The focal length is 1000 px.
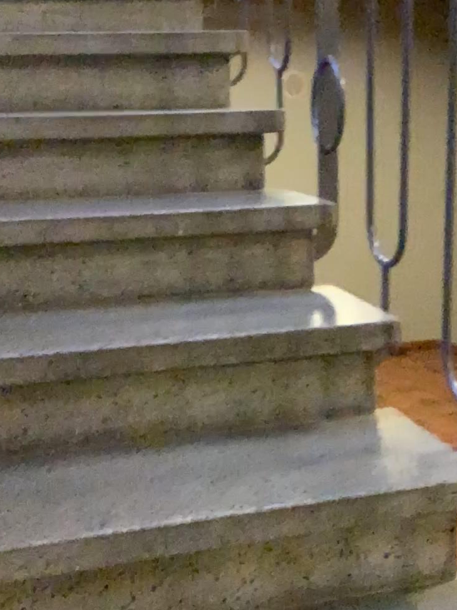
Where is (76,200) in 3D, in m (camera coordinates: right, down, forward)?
(-0.30, -0.21, 2.03)

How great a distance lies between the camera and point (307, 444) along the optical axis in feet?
5.07

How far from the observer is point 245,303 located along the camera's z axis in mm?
1799

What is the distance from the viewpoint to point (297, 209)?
6.17 feet

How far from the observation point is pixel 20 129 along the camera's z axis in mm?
2042

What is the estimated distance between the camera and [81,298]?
72.4 inches

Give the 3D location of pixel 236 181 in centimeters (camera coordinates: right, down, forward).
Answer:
(2, -26, 210)

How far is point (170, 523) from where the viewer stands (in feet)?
4.25

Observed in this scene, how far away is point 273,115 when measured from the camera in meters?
2.14

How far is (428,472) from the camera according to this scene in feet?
4.62

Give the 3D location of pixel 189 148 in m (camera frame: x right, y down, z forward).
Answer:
(-0.08, -0.33, 2.12)

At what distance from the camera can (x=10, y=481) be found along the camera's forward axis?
143 centimetres
